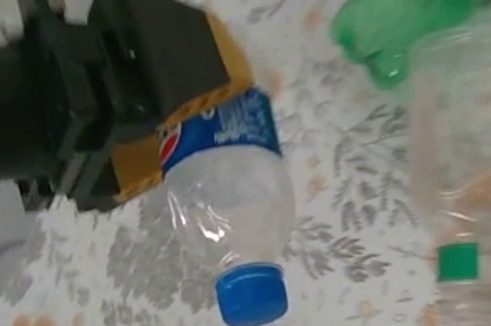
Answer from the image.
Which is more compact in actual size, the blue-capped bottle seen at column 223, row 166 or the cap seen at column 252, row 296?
the cap
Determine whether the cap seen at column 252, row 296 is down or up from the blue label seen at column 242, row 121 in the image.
down
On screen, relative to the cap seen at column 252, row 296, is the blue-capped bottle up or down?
up
